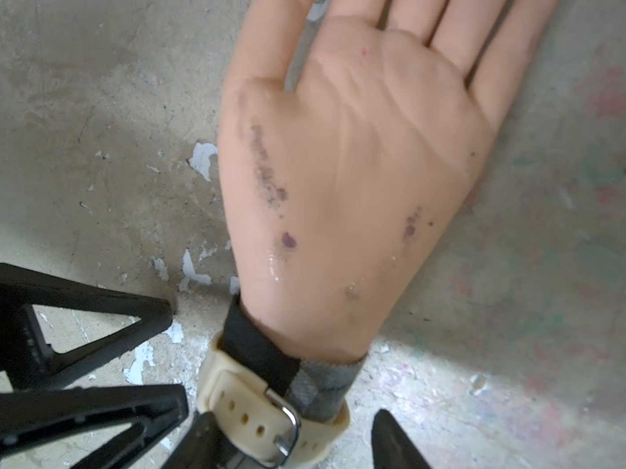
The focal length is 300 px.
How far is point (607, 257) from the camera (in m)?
0.10
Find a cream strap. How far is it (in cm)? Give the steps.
Pixel: (258, 420)
Endpoints: (199, 376), (330, 449)
Apparent size = sqrt((330 - 199)**2 + (449 - 376)**2) = 150 px
Real size ~ 5.3 cm
Depth = focal length * real size / apparent size = 300 * 5.3 / 150 = 10.6 cm
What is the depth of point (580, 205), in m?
0.10
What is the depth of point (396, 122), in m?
0.10
